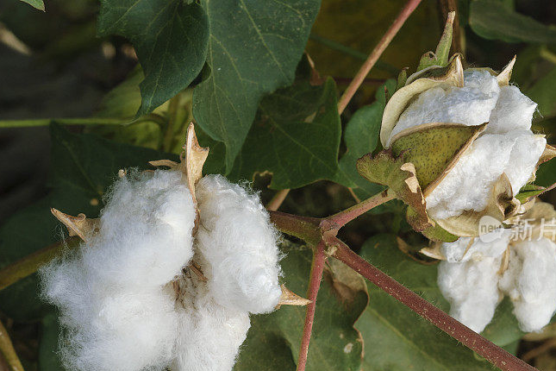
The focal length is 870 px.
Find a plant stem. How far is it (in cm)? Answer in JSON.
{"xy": [449, 325], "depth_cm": 28.1}
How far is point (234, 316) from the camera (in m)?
0.292
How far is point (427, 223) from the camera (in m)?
0.277
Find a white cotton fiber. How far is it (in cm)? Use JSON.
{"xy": [125, 285], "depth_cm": 27.8}
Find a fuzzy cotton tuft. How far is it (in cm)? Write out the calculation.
Location: (165, 284)
Endpoints: (68, 370), (258, 199)
Span in the image = √((258 - 68)² + (370 - 199)²) = 256 px
Actual span ≈ 8.3 cm
Distance = focal length × actual span / span in the image = 870 × 8.3 / 256 = 28.2 cm
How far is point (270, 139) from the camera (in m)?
0.358
